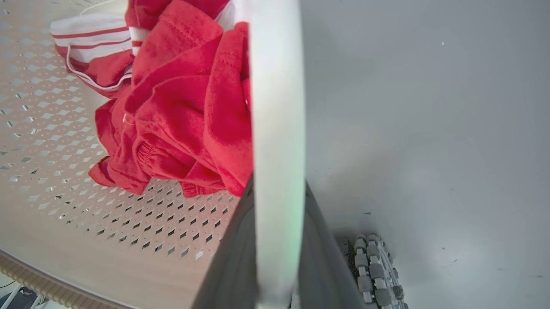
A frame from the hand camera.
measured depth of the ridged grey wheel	36.7cm
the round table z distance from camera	no round table visible
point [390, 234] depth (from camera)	47.4cm
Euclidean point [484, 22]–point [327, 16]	21.3cm
